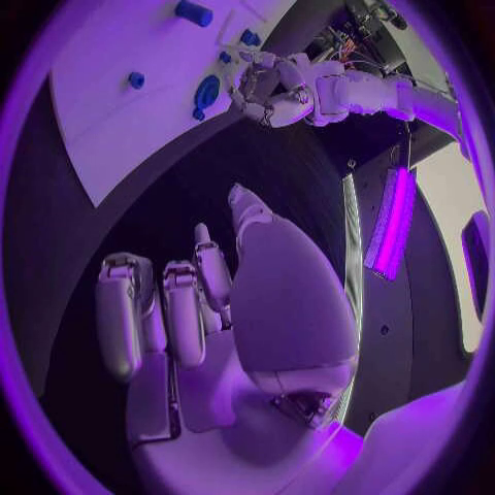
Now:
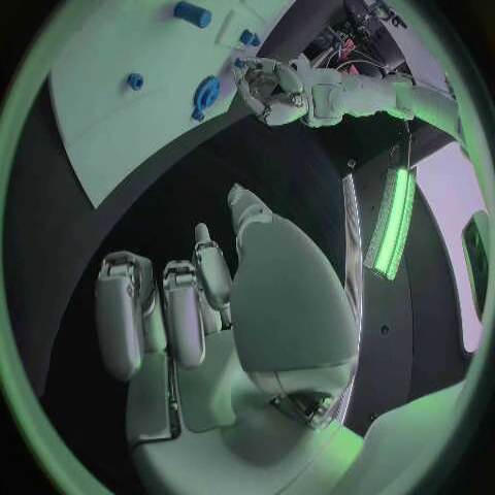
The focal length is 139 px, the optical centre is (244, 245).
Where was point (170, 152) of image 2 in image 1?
[170, 151]
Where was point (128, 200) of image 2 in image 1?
[128, 200]
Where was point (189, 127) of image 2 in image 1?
[189, 126]
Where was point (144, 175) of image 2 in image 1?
[144, 175]
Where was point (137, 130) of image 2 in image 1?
[137, 129]
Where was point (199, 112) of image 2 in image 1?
[199, 112]
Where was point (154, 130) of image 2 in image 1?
[154, 129]
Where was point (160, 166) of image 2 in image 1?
[160, 166]
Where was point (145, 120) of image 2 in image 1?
[145, 119]
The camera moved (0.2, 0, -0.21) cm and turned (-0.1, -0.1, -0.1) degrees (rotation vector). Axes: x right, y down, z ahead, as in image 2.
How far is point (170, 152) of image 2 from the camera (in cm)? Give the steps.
Match in image 1: (170, 151)
Lens distortion: too large to triangulate
Depth: about 28.5 cm
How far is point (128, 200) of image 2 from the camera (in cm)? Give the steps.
Match in image 1: (128, 200)
Lens distortion: too large to triangulate
Depth: about 22.6 cm
